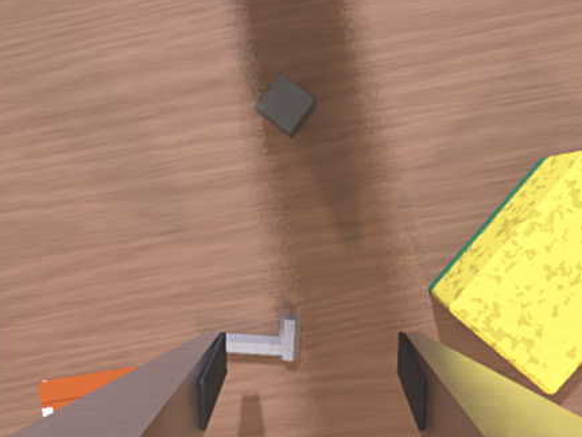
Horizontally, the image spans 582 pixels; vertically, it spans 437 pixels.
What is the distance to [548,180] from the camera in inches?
6.56

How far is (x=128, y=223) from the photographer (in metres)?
0.210

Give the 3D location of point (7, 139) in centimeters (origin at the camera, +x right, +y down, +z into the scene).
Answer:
(-14.1, -3.9, 21.2)

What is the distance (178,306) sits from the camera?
0.210 meters

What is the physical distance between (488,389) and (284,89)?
0.137m

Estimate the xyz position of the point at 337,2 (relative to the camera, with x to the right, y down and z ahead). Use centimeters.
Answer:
(2.2, -10.4, 19.5)

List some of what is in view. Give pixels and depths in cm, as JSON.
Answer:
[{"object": "cube", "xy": [286, 105], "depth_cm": 18.1}, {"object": "sponge", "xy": [554, 266], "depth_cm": 15.8}, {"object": "hex key", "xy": [270, 343], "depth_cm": 19.9}]

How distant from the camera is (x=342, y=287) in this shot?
0.203 m

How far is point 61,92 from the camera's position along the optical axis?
0.208m

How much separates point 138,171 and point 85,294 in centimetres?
6.8

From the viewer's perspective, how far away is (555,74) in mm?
189

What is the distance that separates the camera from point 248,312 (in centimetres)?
20.7

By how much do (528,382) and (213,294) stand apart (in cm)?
16.1

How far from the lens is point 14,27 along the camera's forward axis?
0.683 feet

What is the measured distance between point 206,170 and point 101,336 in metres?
0.099

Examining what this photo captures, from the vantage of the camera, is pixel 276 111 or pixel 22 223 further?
pixel 22 223
